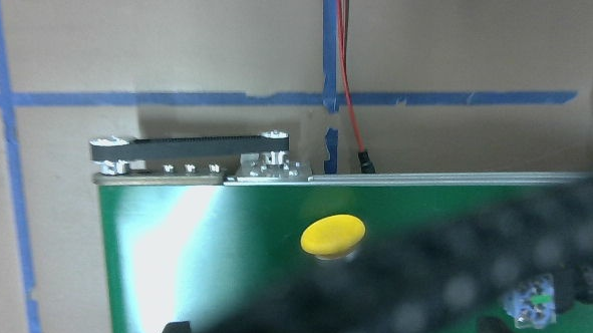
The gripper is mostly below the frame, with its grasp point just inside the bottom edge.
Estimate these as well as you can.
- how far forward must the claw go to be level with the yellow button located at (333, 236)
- 0.130 m
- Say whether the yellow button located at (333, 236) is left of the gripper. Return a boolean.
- false
